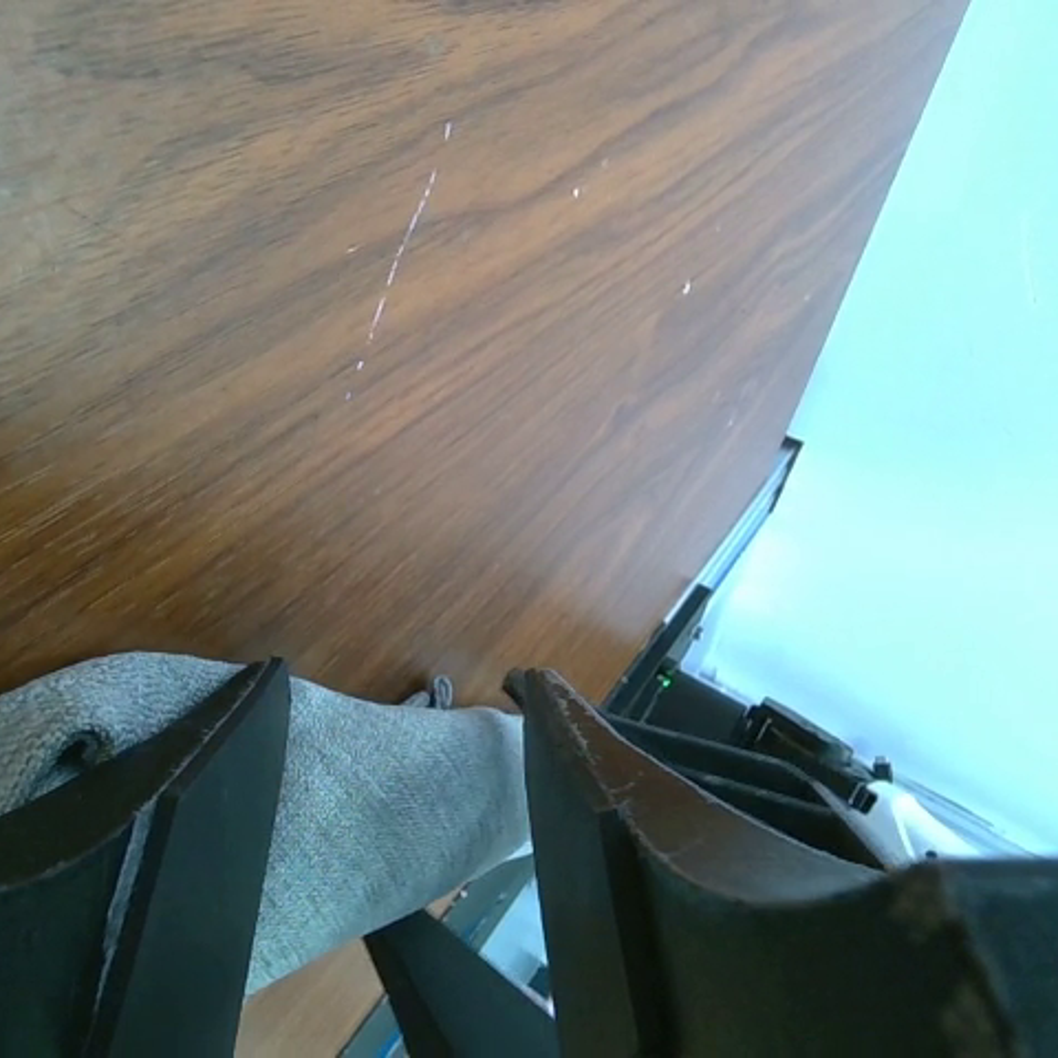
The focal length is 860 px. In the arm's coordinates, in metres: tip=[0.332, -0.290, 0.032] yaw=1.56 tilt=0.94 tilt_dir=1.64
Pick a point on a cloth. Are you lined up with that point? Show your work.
Cloth: at (402, 799)
Where the gripper would land if lowered vertically: (299, 614)
Gap right in the image ≈ -0.003 m
Gap up in the image ≈ -0.035 m
Image right, in the arm's axes = (cos(yaw), sin(yaw)) = (cos(1.56), sin(1.56)) = (0.011, 1.000)
Image up, in the arm's axes = (-sin(yaw), cos(yaw)) = (-1.000, 0.011)
Move = gap right × image right + gap up × image up = -0.003 × (0.011, 1.000) + (-0.035) × (-1.000, 0.011) = (0.035, -0.003) m
Target = tip + move = (0.332, -0.290) + (0.035, -0.003) = (0.367, -0.293) m
Length of the move = √(0.035² + (-0.003)²) = 0.035 m
Lined up (within 0.02 m)? 0.035 ≥ 0.02, so no
